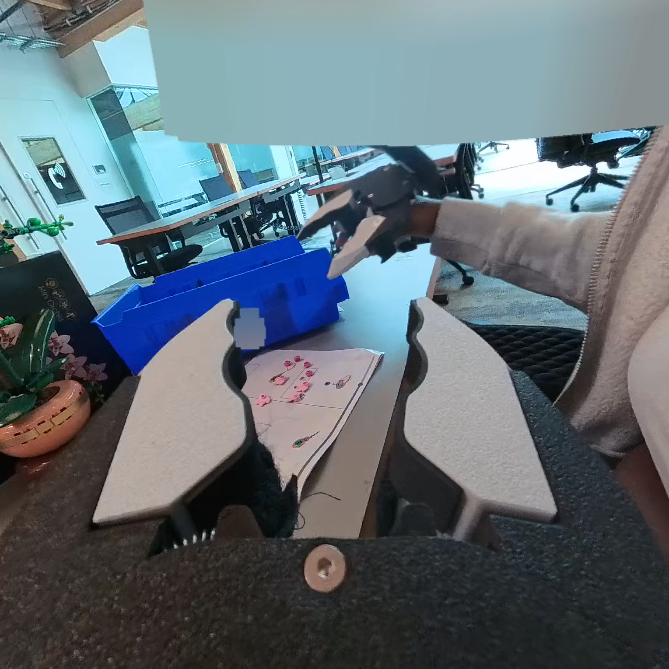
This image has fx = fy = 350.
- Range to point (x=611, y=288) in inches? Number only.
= 9.7
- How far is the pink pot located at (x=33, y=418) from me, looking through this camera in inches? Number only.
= 12.2
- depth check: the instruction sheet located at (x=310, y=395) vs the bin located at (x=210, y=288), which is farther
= bin
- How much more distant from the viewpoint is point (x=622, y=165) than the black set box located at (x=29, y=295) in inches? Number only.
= 117.9
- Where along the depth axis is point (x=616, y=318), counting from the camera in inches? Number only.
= 9.5
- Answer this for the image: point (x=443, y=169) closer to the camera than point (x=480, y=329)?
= no
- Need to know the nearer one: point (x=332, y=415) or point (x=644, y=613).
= point (x=644, y=613)
